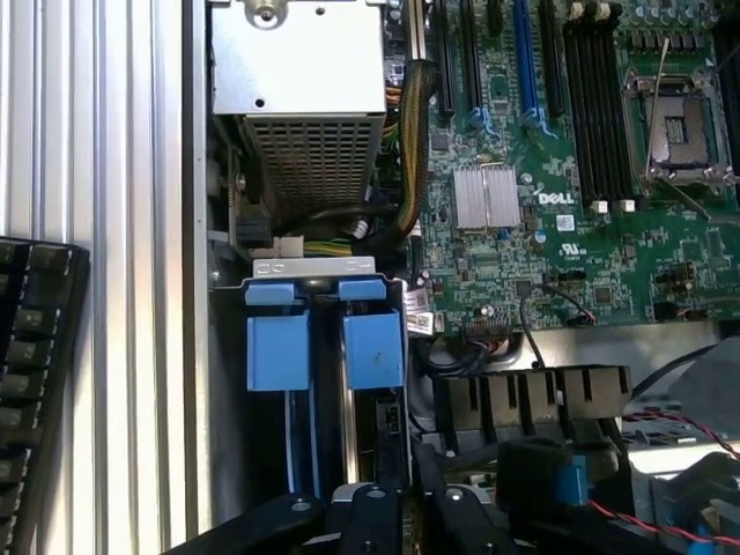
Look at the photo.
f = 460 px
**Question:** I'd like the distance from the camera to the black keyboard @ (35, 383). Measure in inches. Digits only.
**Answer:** 10.6

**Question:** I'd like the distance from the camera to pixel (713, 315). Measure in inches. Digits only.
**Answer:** 12.7

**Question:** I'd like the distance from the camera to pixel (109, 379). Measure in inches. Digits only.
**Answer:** 12.0

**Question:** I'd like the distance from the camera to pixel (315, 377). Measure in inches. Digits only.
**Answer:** 7.3

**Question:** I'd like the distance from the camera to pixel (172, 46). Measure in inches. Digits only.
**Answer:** 13.1

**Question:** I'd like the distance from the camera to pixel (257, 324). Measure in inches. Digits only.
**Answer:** 6.3

